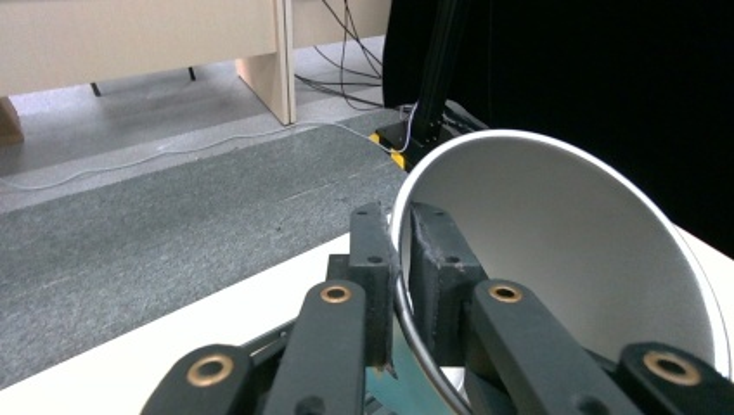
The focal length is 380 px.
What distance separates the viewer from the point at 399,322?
0.08 metres

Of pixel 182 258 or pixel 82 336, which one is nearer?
pixel 82 336

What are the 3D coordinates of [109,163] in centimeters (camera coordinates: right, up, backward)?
(-94.8, 16.4, -137.4)

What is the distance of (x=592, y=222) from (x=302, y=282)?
23.6 centimetres

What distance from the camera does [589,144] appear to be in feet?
3.56

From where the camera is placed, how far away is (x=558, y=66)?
1075 mm

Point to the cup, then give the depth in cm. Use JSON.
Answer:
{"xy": [561, 251], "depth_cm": 17.0}

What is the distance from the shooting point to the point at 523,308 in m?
0.07

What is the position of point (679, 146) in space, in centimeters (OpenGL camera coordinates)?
(75.2, 14.9, -89.7)

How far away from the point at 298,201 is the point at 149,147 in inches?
25.93

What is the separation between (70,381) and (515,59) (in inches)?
50.68

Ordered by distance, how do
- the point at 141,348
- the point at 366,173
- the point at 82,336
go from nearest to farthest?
the point at 141,348 → the point at 82,336 → the point at 366,173

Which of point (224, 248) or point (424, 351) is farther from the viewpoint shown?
point (224, 248)

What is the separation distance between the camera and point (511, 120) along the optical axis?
1.29 meters

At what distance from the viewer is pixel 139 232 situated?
1.16 meters

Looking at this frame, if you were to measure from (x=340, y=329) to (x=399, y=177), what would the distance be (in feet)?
4.59

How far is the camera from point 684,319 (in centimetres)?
10.9

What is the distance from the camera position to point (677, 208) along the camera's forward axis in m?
0.95
